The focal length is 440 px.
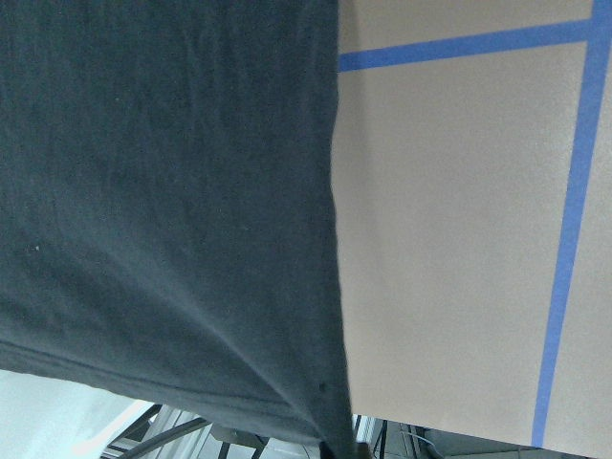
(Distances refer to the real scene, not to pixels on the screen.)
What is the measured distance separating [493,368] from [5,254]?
383mm

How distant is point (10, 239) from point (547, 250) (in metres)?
0.349

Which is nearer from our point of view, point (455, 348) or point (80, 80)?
point (80, 80)

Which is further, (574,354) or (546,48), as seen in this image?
(574,354)

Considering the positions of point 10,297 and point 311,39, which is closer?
point 311,39

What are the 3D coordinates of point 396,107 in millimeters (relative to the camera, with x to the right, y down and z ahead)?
(52, -70, 257)

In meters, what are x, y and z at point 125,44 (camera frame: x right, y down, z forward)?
(-0.097, -0.098, 0.236)

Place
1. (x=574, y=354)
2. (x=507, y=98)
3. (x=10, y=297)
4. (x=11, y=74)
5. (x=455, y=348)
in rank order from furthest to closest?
(x=455, y=348), (x=574, y=354), (x=10, y=297), (x=11, y=74), (x=507, y=98)

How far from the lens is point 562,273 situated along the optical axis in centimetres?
29.4

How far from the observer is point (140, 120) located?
24.5 centimetres

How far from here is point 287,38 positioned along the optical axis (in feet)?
0.704

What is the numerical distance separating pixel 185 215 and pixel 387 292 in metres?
0.187

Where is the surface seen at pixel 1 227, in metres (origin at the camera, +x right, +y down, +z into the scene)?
(-0.200, -0.001, 0.288)

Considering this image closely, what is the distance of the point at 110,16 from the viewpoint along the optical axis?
0.770ft

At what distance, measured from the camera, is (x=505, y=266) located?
0.305 m

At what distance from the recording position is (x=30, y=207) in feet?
0.911

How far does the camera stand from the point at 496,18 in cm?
21.2

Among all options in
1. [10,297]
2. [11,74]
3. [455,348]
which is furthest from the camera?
[455,348]

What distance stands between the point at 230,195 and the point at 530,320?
244mm

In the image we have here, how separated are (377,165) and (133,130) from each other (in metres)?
0.149

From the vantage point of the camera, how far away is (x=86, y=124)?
256 mm

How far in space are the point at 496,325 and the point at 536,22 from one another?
0.224m

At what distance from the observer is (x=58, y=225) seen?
0.894 ft
